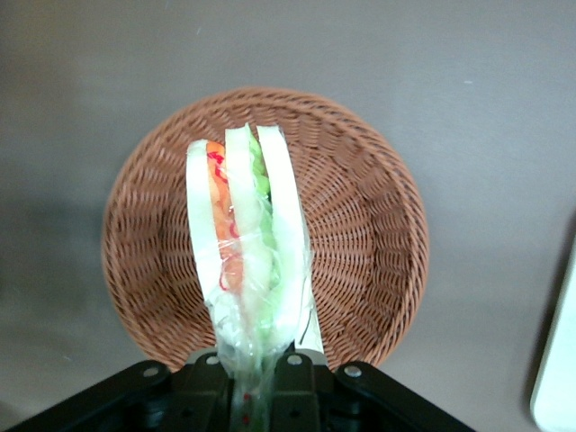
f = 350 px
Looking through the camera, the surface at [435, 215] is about 14.1in away.
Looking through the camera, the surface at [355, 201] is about 13.5in away.
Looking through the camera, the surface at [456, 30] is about 13.0in away.
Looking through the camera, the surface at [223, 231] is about 5.6in away.
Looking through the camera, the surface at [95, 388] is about 4.0in away.
